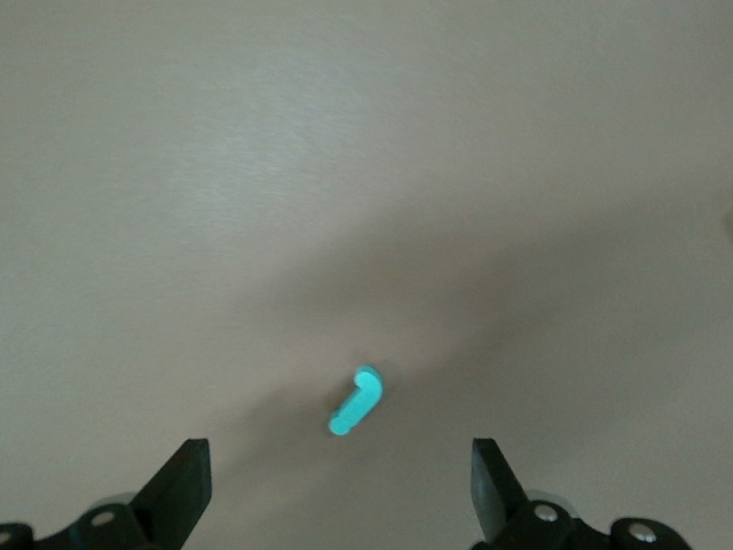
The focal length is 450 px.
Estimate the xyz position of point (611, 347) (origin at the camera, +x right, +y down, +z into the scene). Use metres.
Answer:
(0.110, 0.031, 0.200)

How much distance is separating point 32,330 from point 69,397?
0.034 meters

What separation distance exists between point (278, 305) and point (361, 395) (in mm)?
54

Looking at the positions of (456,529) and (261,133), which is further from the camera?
(456,529)

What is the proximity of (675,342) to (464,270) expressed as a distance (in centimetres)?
10.3

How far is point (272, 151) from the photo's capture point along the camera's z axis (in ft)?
0.606

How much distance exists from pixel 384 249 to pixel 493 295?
0.052 m

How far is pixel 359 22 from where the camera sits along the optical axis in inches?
6.97

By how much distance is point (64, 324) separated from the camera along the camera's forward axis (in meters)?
0.196

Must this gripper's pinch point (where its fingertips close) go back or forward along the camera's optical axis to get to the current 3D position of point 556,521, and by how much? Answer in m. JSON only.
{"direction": "back", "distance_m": 0.064}

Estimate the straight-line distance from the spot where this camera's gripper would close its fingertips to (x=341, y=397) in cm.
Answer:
3.9

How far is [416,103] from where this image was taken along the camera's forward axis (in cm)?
18.2

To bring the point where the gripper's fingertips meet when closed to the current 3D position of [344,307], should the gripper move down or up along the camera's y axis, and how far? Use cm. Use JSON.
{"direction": "up", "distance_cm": 5.0}

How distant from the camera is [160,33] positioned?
17.7cm

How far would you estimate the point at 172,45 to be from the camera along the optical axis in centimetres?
17.8

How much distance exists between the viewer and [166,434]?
0.205 m

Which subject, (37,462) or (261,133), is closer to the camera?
(261,133)

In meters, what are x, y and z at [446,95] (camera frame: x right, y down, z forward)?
(0.031, -0.076, 0.182)

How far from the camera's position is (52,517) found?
0.210 metres

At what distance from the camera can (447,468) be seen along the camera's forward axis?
0.685ft

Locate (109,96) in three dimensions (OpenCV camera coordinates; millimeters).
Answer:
(-107, -75, 181)

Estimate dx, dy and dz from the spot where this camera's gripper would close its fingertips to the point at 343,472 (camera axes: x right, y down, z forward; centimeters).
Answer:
(-0.2, 2.9, 4.4)

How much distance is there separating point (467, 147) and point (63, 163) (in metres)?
0.170

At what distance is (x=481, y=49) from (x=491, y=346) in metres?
0.126
